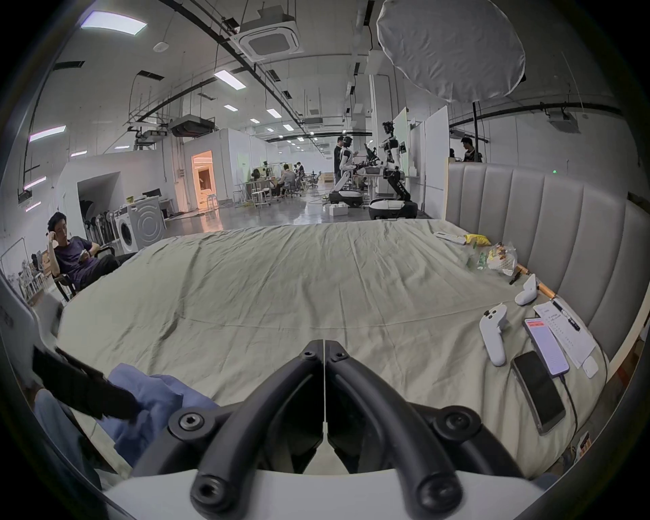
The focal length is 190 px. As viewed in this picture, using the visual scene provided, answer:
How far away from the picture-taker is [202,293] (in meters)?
0.453

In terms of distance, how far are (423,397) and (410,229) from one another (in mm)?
803

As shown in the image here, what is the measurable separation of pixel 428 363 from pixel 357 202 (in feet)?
13.039

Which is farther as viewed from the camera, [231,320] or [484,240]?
[484,240]

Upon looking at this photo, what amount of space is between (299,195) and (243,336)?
20.961 feet

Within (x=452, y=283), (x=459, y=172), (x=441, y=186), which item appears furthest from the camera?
(x=441, y=186)

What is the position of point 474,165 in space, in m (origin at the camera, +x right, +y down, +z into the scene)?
(0.701, -0.443, 0.649)

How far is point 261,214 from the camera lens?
14.086 ft

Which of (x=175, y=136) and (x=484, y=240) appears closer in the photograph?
(x=484, y=240)

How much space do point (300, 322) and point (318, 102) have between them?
27.556 ft

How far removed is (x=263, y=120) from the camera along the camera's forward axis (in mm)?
6062

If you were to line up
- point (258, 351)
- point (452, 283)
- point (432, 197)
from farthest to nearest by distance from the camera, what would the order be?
point (432, 197)
point (452, 283)
point (258, 351)

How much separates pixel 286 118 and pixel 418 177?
595.5 cm

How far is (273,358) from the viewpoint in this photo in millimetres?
280

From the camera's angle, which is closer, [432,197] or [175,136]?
[432,197]

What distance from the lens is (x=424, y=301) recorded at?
38.5 cm

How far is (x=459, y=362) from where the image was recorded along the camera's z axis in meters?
0.232

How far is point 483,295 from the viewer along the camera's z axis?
0.367m

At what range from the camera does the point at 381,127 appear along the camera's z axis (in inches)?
187.24

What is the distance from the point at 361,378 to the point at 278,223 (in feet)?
11.648

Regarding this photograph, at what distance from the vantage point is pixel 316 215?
12.134ft

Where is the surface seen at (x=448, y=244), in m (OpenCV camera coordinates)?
(0.475, -0.059, 0.643)

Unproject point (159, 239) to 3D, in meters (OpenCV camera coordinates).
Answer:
(-2.422, -0.310, 2.119)
